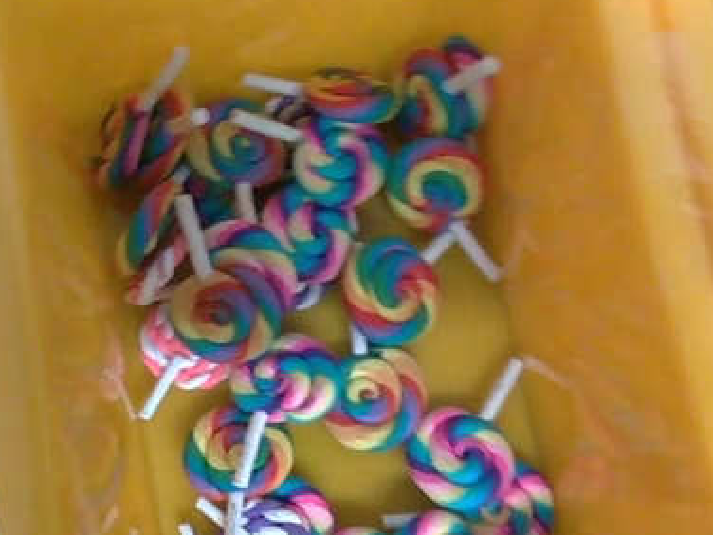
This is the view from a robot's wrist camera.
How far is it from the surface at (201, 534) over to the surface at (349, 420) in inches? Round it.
2
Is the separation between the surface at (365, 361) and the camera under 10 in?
Yes
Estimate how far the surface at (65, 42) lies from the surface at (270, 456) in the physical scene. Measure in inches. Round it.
4
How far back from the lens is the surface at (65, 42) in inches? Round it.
6
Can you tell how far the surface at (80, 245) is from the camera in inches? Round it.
6
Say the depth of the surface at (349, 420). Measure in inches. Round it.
7
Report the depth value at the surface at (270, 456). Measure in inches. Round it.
7
